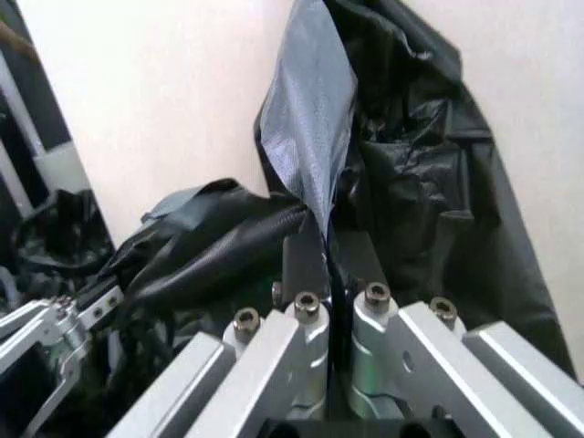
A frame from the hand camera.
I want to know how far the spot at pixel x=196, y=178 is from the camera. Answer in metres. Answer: 0.569 metres.
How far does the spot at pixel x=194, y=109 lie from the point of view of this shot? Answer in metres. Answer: 0.523 metres.
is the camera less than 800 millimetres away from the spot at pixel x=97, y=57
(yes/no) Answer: Yes.
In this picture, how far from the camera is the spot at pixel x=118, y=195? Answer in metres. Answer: 0.649 metres.
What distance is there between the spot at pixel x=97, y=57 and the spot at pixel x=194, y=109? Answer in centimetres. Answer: 21.3 centimetres.
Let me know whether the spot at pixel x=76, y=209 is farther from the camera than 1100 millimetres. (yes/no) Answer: No.
